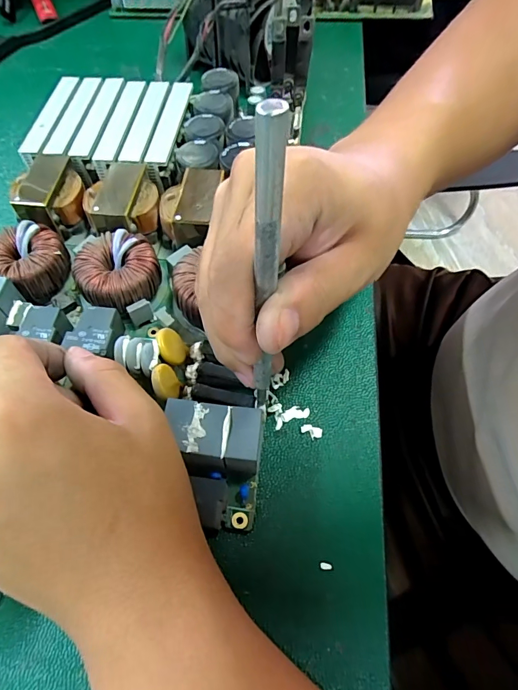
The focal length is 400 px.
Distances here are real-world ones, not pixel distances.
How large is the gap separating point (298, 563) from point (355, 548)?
28 millimetres

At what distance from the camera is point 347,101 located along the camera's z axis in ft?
1.275

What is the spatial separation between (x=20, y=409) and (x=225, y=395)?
0.342 ft

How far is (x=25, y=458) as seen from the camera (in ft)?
0.394

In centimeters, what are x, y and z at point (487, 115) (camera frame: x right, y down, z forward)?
(12.5, -12.4, 25.2)

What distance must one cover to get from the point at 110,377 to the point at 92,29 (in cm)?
47.5

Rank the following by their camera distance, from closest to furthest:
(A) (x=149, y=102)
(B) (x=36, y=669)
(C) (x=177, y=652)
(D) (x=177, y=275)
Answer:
(C) (x=177, y=652) → (B) (x=36, y=669) → (D) (x=177, y=275) → (A) (x=149, y=102)

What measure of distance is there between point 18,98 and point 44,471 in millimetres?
422

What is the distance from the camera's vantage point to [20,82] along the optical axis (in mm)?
411

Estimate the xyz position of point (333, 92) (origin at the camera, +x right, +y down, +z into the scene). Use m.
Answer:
(0.064, -0.223, 0.396)

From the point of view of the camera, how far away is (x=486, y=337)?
32.8 cm

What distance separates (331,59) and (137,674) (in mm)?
494

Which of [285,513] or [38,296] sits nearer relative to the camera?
[285,513]

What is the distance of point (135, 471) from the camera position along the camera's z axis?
0.442ft

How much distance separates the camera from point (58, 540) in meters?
0.119

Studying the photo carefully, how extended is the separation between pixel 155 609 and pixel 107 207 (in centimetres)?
23.0

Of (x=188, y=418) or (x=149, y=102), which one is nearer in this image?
(x=188, y=418)

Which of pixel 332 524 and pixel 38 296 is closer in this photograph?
pixel 332 524

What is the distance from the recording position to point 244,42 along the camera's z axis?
1.173 ft

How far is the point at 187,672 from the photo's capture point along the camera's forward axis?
10.9 centimetres

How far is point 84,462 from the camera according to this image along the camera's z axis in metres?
0.126

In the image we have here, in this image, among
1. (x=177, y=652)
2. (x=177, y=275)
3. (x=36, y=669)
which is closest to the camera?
(x=177, y=652)

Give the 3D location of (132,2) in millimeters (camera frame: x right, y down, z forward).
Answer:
(-141, -366, 465)
